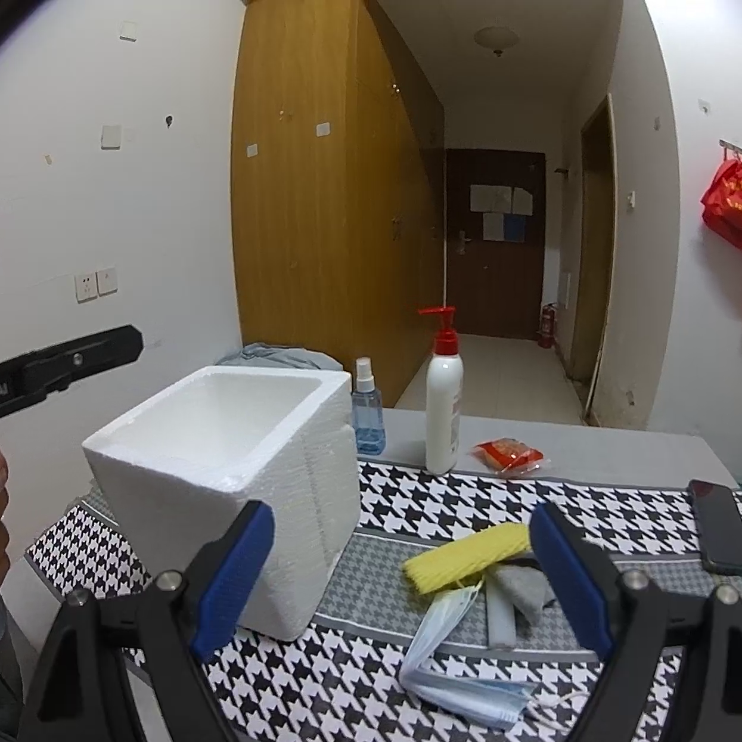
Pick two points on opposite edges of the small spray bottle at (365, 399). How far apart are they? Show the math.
Physical span ≈ 13.4 cm
Edges: (362, 357), (371, 455)
Span in pixels = sqrt((371 - 362)^2 + (455 - 357)^2) = 98 px
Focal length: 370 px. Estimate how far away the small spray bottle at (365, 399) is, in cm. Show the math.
Distance = focal length * physical span / span in pixels = 370 * 13.4 / 98 = 50.6 cm
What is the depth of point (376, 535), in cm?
35.3
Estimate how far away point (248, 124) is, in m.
1.182
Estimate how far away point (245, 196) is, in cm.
134.6
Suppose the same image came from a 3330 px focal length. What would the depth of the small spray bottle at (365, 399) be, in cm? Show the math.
Distance = focal length * physical span / span in pixels = 3330 * 13.4 / 98 = 455.3 cm
